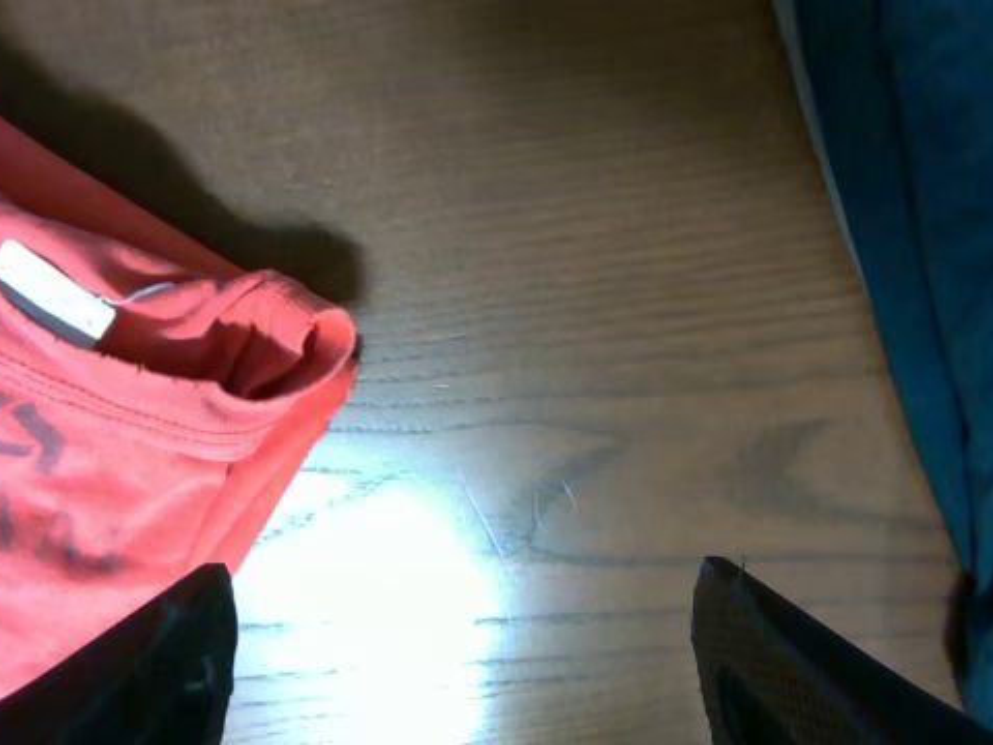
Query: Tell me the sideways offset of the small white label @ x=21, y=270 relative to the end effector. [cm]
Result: Just about 12.1 cm left.
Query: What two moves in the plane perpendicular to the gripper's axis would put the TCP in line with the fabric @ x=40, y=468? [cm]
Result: Shift 14.1 cm left and 5.2 cm down.
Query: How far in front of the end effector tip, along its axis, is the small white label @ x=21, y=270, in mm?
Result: Around 106 mm to go.
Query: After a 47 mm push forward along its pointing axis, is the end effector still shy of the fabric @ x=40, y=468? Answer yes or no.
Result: yes
